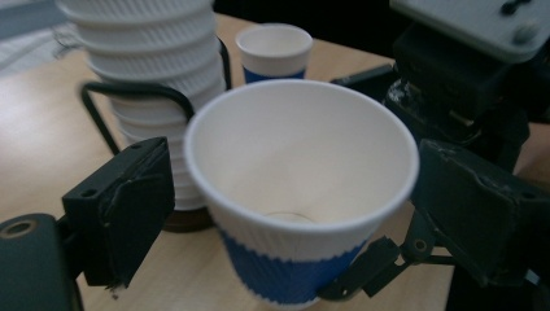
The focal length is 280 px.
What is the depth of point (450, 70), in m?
0.120
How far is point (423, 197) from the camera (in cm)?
8.9
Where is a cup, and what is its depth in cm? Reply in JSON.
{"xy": [274, 44], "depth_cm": 32.2}
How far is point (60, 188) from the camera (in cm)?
26.2
